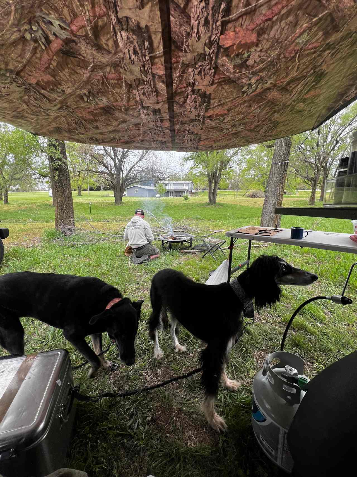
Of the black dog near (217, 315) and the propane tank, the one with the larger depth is the black dog.
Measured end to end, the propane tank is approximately 425 mm.
